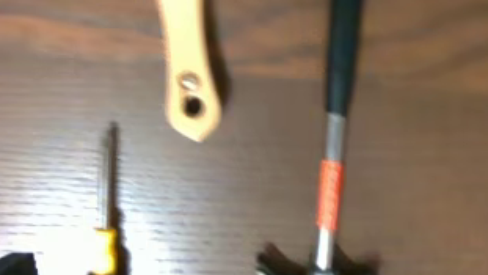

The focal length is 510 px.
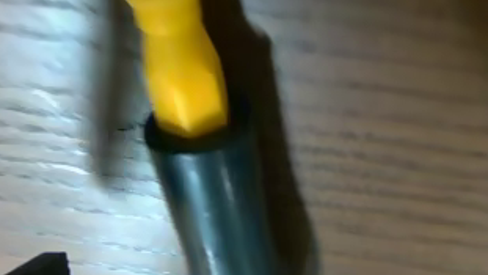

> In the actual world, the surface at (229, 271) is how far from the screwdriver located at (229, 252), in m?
~0.005m
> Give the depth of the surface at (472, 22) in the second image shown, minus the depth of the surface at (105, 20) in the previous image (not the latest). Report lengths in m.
-0.178m
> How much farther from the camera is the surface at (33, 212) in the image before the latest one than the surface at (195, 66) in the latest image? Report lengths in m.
0.203m
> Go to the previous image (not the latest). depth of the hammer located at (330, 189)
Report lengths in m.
~0.261m
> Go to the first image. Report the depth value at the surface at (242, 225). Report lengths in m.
~0.275m
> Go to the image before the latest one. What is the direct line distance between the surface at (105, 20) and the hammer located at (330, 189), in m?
~0.141m
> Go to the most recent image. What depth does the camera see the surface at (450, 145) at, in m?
~0.094m
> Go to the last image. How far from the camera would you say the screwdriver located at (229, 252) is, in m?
~0.091m
